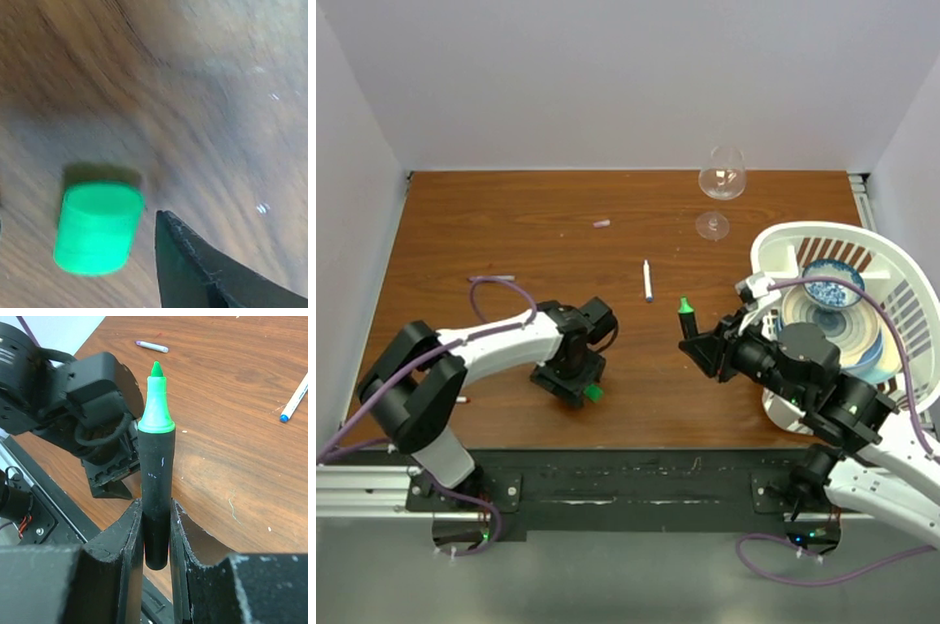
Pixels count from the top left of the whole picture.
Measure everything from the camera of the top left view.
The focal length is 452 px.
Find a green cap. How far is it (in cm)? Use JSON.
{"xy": [96, 230], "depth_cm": 13.9}
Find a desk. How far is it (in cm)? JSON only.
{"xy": [277, 39], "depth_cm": 11.5}
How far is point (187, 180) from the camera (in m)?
0.149
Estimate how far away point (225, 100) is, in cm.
12.7
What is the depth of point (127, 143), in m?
0.137
